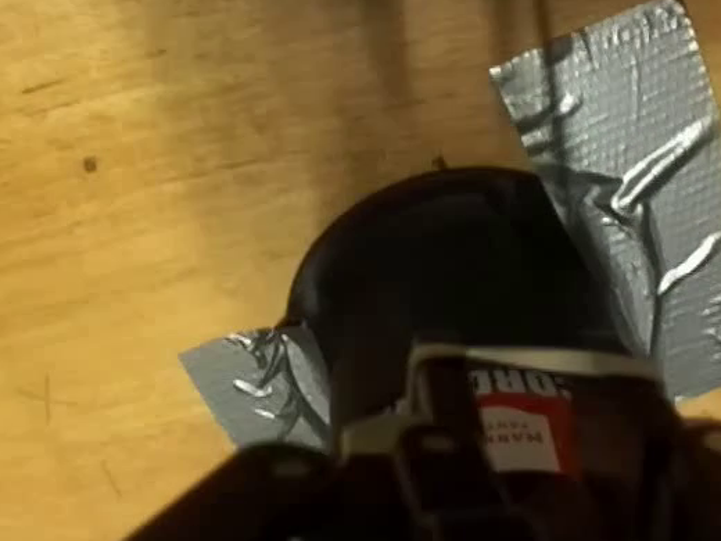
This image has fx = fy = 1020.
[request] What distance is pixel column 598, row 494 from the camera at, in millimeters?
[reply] About 153 mm from the camera.
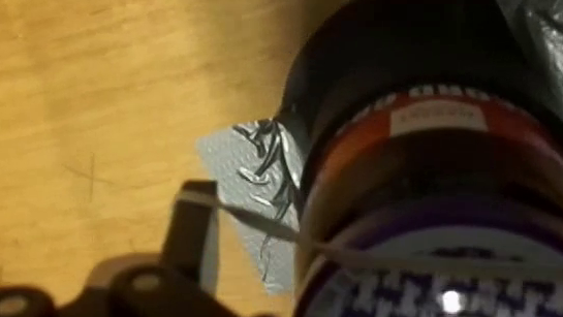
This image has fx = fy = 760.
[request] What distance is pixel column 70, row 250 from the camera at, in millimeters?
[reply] About 311 mm from the camera.
